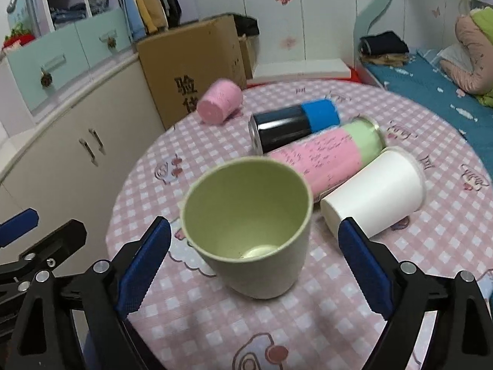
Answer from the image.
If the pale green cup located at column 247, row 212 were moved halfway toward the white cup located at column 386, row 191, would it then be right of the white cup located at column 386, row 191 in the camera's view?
no
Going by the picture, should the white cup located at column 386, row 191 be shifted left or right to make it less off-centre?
left
